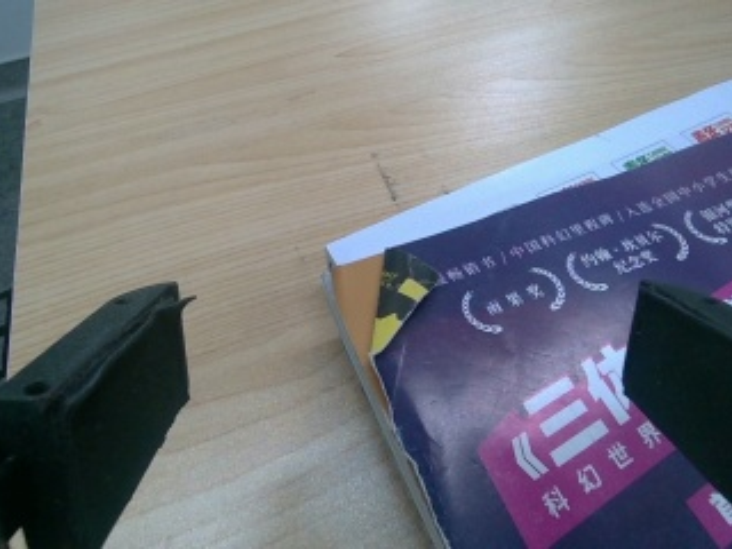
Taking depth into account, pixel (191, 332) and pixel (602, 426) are 0.127 metres apart.
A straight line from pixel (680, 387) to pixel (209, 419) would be 0.123 metres long.
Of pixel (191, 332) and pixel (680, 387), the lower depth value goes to pixel (680, 387).
